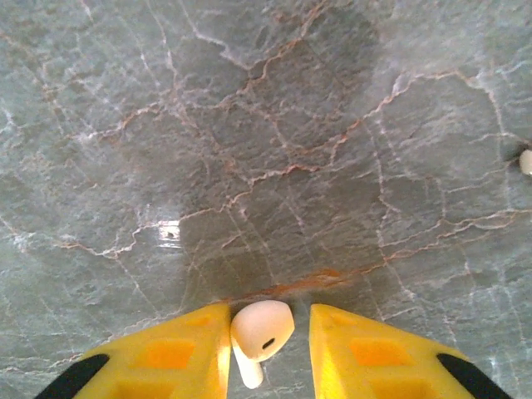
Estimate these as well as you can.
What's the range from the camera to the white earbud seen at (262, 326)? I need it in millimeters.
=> The camera is 87 mm from the white earbud seen at (262, 326).
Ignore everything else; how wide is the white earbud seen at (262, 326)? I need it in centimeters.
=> About 1.5 cm across.
